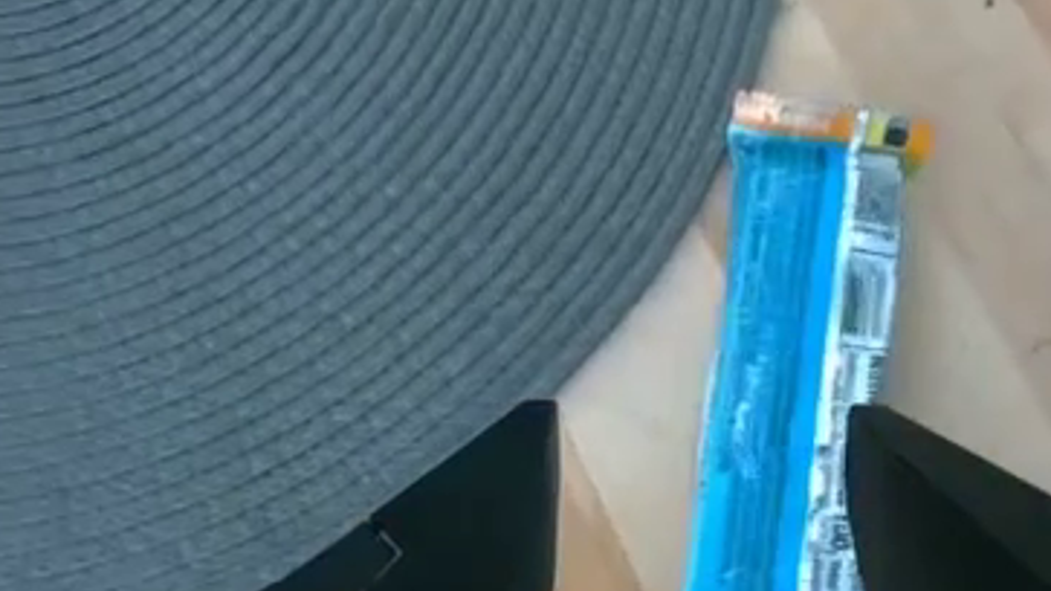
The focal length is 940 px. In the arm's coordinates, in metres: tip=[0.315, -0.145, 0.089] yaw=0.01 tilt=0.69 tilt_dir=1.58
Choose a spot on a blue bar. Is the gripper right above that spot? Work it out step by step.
Blue bar: pixel (786, 444)
Where the gripper would land: (670, 512)
Gap right in the image ~ 0.021 m
Gap up in the image ~ 0.011 m
Image right, in the arm's axes = (cos(yaw), sin(yaw)) = (cos(0.01), sin(0.01)) = (1.000, 0.010)
Image up, in the arm's axes = (-sin(yaw), cos(yaw)) = (-0.010, 1.000)
Move = gap right * image right + gap up * image up = 0.021 * (1.000, 0.010) + 0.011 * (-0.010, 1.000) = (0.021, 0.011) m
New position = tip + move = (0.315, -0.145) + (0.021, 0.011) = (0.336, -0.134) m
Length of the move = sqrt(0.021**2 + 0.011**2) = 0.024 m
Lined up (within 0.02 m)? 0.024 >= 0.02, so no
